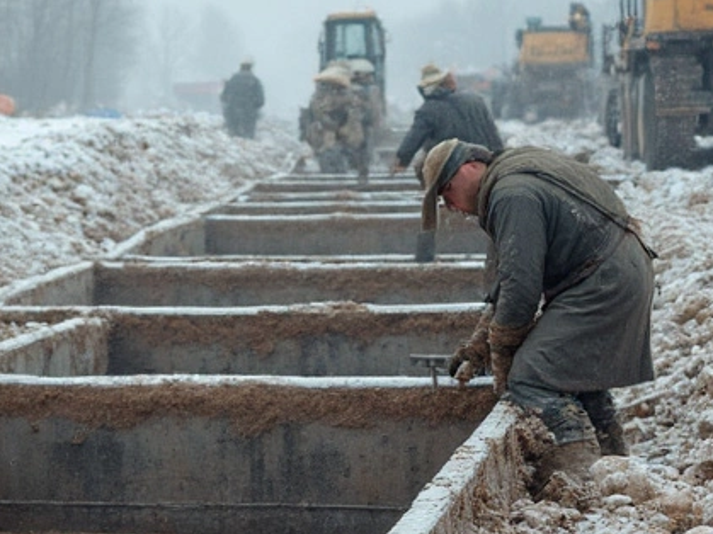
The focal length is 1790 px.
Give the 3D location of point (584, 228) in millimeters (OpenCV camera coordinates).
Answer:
(848, -141, 6764)

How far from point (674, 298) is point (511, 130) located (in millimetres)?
29095

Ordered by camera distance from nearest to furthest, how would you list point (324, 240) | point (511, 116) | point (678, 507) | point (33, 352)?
1. point (678, 507)
2. point (33, 352)
3. point (324, 240)
4. point (511, 116)

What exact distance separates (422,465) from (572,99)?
34355 millimetres

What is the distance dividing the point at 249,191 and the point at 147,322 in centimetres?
994

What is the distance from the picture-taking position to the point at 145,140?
23.0 m

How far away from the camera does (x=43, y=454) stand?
7.43 meters

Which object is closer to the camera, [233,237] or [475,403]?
[475,403]

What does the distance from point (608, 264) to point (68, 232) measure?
9.35m

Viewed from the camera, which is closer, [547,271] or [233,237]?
[547,271]

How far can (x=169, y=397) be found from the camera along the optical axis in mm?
7398

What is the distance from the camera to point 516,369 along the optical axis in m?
6.80

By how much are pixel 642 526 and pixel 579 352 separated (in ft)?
4.14

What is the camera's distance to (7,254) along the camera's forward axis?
13.5 m

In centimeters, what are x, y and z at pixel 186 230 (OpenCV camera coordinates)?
(-136, -29, 1424)

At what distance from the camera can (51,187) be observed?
16957 mm

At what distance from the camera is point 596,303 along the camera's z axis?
22.2ft

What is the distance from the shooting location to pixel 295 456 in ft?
24.2

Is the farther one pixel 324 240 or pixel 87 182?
pixel 87 182

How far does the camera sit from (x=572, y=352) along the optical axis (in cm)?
674

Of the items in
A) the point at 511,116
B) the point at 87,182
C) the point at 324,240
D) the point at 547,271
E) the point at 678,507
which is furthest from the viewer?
the point at 511,116

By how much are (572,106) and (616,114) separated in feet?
49.9

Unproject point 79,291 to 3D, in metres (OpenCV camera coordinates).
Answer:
(-1.73, 0.15, 11.10)
